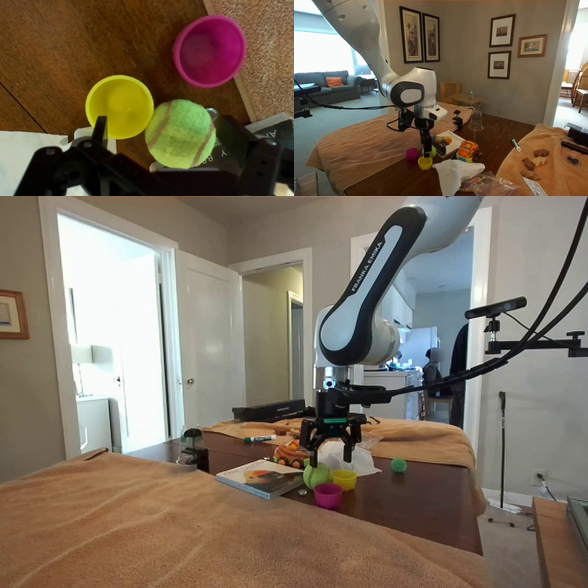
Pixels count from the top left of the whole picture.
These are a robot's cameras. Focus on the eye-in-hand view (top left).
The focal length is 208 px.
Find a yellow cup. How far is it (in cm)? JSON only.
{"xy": [124, 102], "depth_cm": 21.2}
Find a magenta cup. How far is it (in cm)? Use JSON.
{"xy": [209, 51], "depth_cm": 20.1}
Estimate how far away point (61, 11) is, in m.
0.186
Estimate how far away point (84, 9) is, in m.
0.187
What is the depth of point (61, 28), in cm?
19.0
